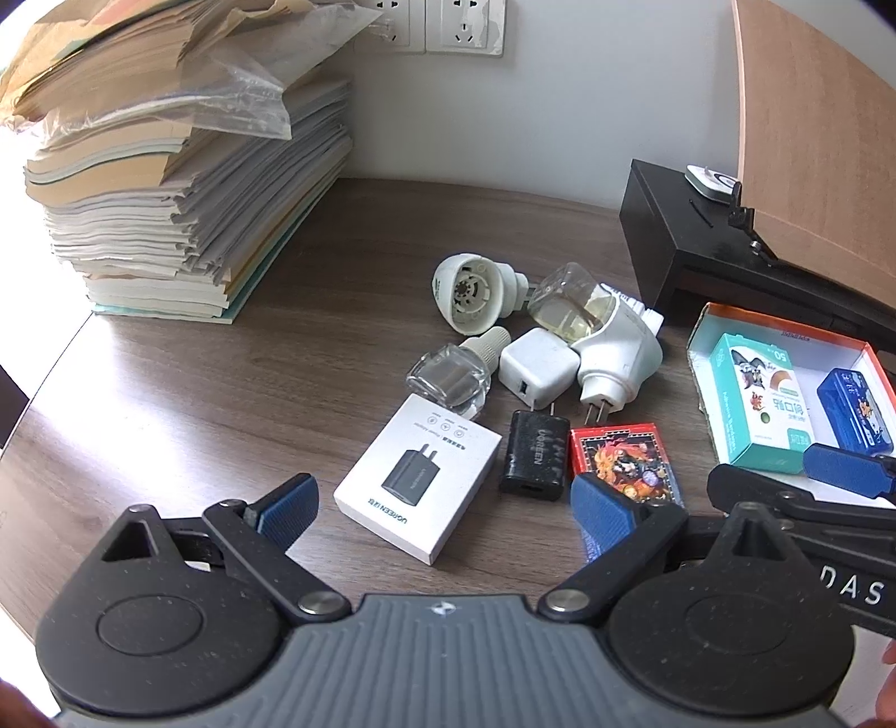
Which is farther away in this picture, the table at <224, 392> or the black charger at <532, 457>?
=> table
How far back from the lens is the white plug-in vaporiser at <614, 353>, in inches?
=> 9.5
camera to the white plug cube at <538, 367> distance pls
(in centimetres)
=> 25.2
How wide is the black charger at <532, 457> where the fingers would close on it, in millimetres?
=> 35
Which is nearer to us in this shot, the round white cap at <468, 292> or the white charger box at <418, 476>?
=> white charger box
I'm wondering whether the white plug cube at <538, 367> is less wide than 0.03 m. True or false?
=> False.
